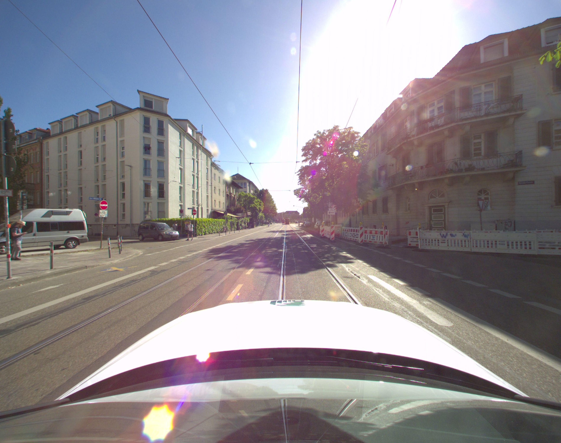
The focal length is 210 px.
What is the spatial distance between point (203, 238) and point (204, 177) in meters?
22.1

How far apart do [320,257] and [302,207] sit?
55303 mm

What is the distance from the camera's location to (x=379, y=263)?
7394 mm

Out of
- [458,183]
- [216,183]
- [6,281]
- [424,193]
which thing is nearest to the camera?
[6,281]

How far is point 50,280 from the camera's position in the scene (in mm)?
6020

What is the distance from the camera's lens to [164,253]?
428 inches

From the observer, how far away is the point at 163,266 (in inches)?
292

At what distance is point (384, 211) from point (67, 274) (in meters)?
23.5

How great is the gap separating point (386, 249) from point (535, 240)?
19.5ft

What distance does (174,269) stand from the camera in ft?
22.8

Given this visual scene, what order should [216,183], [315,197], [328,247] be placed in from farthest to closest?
1. [216,183]
2. [315,197]
3. [328,247]

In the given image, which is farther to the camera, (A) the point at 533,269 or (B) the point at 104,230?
(B) the point at 104,230

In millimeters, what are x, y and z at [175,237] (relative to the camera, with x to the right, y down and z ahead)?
(-10242, 1579, 19684)

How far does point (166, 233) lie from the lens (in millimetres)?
19034

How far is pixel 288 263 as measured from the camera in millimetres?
7623

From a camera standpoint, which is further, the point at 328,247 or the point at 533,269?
the point at 328,247

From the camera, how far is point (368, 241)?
14.8 meters

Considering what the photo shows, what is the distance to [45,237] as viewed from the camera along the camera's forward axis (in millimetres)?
13432

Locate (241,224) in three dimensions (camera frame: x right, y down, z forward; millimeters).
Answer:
(-9021, 924, 44221)

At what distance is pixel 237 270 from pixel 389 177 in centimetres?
1942

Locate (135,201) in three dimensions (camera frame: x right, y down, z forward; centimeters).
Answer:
(-1856, -231, 2611)

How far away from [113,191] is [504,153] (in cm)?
3934

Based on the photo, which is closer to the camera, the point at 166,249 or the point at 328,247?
the point at 328,247
